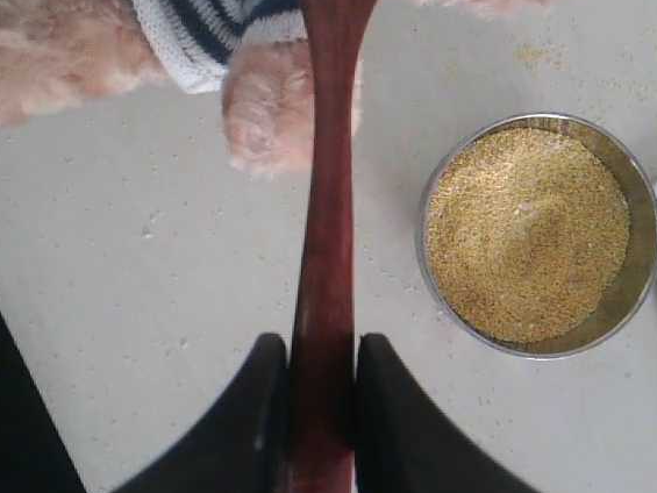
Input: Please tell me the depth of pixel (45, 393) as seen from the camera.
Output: Approx. 14.2 inches
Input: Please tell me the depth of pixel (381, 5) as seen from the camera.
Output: Approx. 14.8 inches
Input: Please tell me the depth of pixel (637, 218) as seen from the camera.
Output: Approx. 13.3 inches
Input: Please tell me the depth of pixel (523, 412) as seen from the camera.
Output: Approx. 15.4 inches
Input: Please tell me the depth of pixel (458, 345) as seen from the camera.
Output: Approx. 15.2 inches
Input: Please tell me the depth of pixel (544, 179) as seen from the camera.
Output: Approx. 13.8 inches
